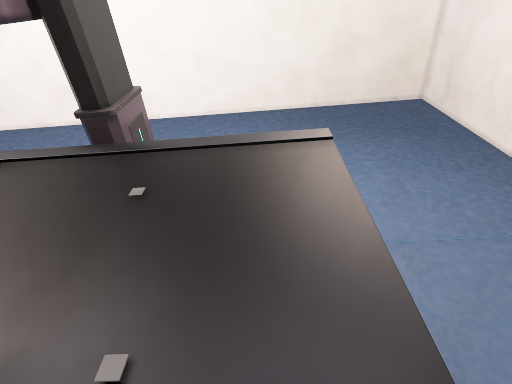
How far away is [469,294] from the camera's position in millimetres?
1259

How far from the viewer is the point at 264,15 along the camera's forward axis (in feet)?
9.42

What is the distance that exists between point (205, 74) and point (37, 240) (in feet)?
10.01

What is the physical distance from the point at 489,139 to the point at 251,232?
2703 mm

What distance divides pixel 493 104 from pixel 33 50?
167.63 inches

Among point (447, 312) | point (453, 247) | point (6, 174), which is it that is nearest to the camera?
point (6, 174)

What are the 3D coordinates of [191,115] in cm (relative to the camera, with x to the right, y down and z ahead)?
(-74.6, -88.4, 343.4)

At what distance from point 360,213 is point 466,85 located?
2.87 m

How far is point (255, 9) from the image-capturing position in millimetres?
2845

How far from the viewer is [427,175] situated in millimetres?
2032

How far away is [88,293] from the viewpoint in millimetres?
354

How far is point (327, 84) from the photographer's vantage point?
3.23 m

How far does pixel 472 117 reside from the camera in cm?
251.7

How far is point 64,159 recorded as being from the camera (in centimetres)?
67.7

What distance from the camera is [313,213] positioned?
44.6 cm

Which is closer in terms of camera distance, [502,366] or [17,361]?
[17,361]

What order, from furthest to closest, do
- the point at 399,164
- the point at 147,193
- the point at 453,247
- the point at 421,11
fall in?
the point at 421,11 > the point at 399,164 > the point at 453,247 > the point at 147,193

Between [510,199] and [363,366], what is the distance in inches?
80.76

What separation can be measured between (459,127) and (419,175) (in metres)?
1.00

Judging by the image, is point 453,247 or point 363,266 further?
point 453,247

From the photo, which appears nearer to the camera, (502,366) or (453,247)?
(502,366)

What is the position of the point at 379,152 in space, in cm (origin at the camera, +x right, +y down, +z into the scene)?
(97.9, -31.3, 235.6)

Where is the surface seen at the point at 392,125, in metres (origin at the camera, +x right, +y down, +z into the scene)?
(1.272, -0.620, 2.769)
